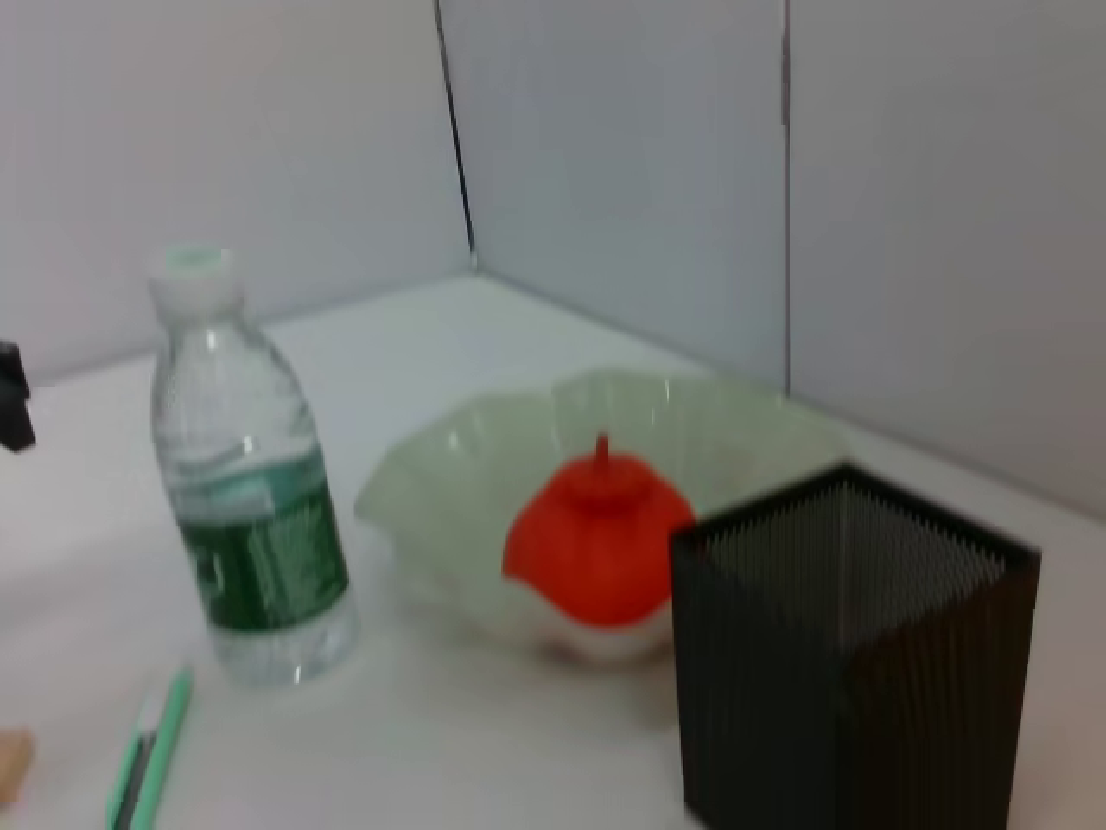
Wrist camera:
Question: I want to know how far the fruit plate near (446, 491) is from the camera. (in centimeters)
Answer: Depth: 50.4 centimeters.

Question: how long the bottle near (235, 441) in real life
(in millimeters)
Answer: Estimated 176 millimeters.

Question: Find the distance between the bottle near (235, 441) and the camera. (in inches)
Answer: Estimated at 15.1 inches.

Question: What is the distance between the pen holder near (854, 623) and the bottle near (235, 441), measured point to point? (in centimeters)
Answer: About 22.6 centimeters.

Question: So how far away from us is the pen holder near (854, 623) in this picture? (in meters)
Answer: The depth is 0.346 meters.

